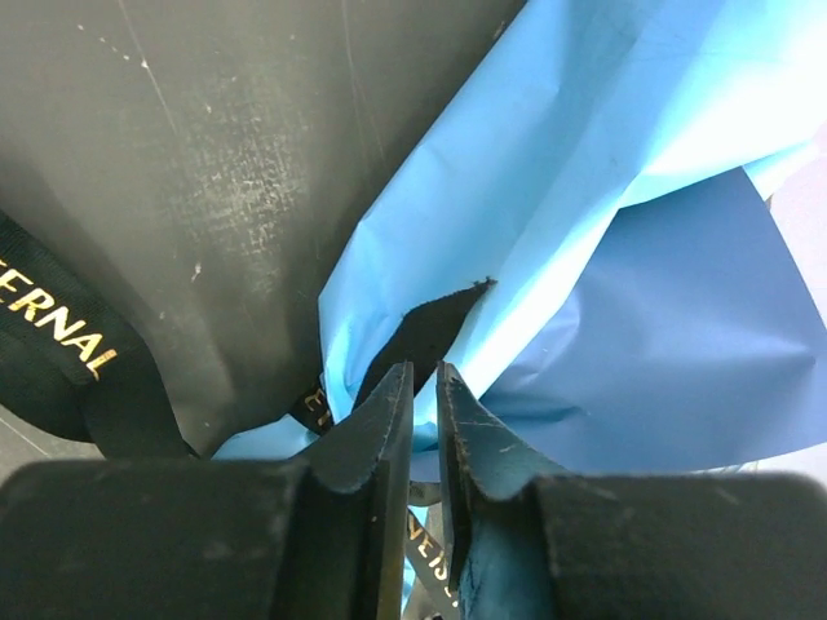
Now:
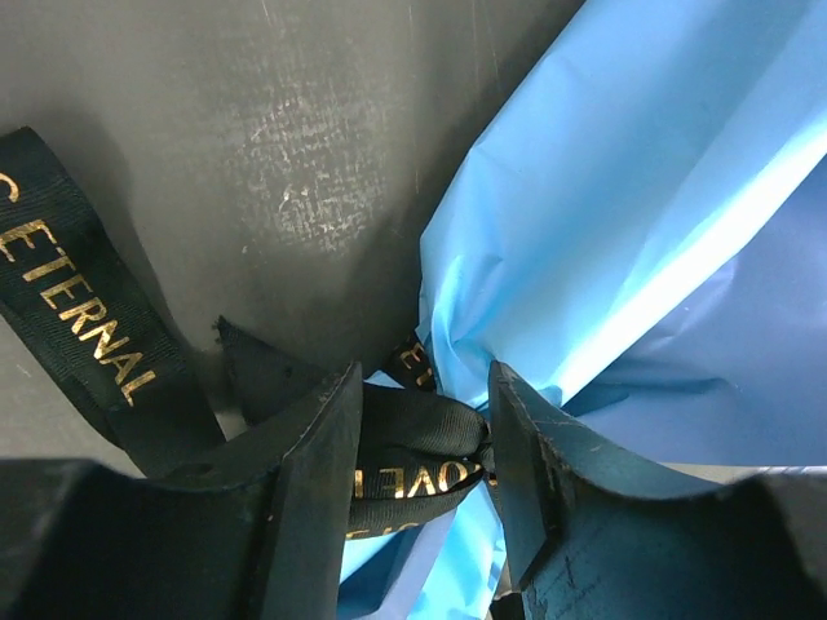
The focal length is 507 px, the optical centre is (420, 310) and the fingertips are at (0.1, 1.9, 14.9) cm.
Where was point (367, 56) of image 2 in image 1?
[264, 151]
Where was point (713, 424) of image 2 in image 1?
[573, 445]
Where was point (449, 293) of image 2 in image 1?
[343, 345]
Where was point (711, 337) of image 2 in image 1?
[566, 373]
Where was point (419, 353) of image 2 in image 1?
[320, 397]
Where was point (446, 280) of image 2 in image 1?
[341, 333]
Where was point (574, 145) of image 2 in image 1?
[437, 221]
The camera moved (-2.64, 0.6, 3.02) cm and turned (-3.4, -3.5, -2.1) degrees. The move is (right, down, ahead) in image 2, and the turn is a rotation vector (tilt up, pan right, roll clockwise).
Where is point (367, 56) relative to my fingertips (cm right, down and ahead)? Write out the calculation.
Same point in image 1: (264, 151)
Lens distortion: small
With the camera's turn undone = (264, 151) rotated by (3.4, 3.5, 2.1) degrees = (301, 115)
Disparity in x = 301 - 367 = -66 px
Pixels from centre = 301 - 420 = -119 px
Depth = (focal length × move right - pixels from centre × move ahead) / disparity = (507 × (-2.64) - (-119) × 3.02) / (-66) = (-1338.48 - (-359.38)) / (-66) = -979.1 / (-66) = 14.8 cm
Right of the camera = (x - centre x) × depth / focal length = (367 - 420) × 14.8 / 507 = -1.5 cm
Down from the camera = (y - centre y) × depth / focal length = (56 - 310) × 14.8 / 507 = -7.4 cm
Offset = (right, down, depth) - fingertips = (-1.5, -7.4, 14.8) - (0.1, 1.9, 14.9) = (-1.6, -9.3, -0.1) cm
Between the fingers? no
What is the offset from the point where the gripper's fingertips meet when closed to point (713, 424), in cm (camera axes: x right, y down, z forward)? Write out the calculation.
Same point in image 1: (573, 445)
Lens distortion: small
With the camera's turn undone = (573, 445) rotated by (3.4, 3.5, 2.1) degrees = (600, 422)
Disparity in x = 600 - 713 = -113 px
Pixels from centre = 600 - 420 = 180 px
Depth = (focal length × move right - pixels from centre × move ahead) / disparity = (507 × (-2.64) - 180 × 3.02) / (-113) = (-1338.48 - 543.6) / (-113) = -1882.08 / (-113) = 16.7 cm
Right of the camera = (x - centre x) × depth / focal length = (713 - 420) × 16.7 / 507 = 9.7 cm
Down from the camera = (y - centre y) × depth / focal length = (424 - 310) × 16.7 / 507 = 3.8 cm
Offset = (right, down, depth) - fingertips = (9.7, 3.8, 16.7) - (0.1, 1.9, 14.9) = (9.6, 1.9, 1.8) cm
Between the fingers? no
